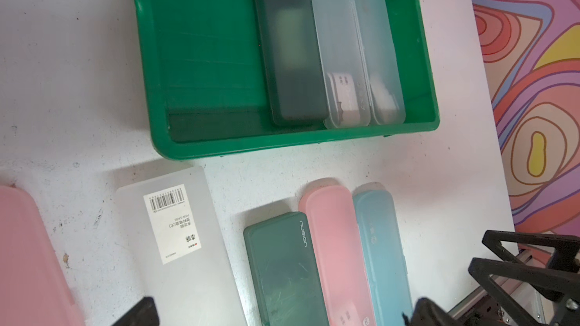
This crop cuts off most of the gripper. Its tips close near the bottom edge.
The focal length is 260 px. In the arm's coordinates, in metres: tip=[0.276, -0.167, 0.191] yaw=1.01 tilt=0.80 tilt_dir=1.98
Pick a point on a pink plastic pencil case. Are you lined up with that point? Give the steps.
Pink plastic pencil case: pixel (327, 206)
Spot straight below the gripper: (194, 253)
Offset right in the picture ≈ 0.157 m
Offset up in the picture ≈ 0.038 m
Picture right, in the arm's axes = (cos(yaw), sin(yaw)) = (cos(1.01), sin(1.01)) = (0.532, 0.847)
Picture up, in the arm's axes = (-sin(yaw), cos(yaw)) = (-0.847, 0.532)
Move = offset right * picture right + offset up * picture up = 0.157 * (0.532, 0.847) + 0.038 * (-0.847, 0.532) = (0.051, 0.153) m
Goal = tip + move = (0.276, -0.167) + (0.051, 0.153) = (0.327, -0.014) m
Length of the move = sqrt(0.051^2 + 0.153^2) = 0.161 m
Lined up (within 0.02 m)? 0.161 >= 0.02, so no
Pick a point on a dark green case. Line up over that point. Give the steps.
Dark green case: pixel (278, 240)
Spot straight below the gripper: (194, 253)
Offset right in the picture ≈ 0.084 m
Offset up in the picture ≈ 0.005 m
Picture right, in the arm's axes = (cos(yaw), sin(yaw)) = (cos(1.01), sin(1.01)) = (0.532, 0.847)
Picture up, in the arm's axes = (-sin(yaw), cos(yaw)) = (-0.847, 0.532)
Move = offset right * picture right + offset up * picture up = 0.084 * (0.532, 0.847) + 0.005 * (-0.847, 0.532) = (0.040, 0.074) m
Goal = tip + move = (0.276, -0.167) + (0.040, 0.074) = (0.316, -0.093) m
Length of the move = sqrt(0.040^2 + 0.074^2) = 0.084 m
Lined up before the move (within 0.02 m)? 0.084 >= 0.02, so no
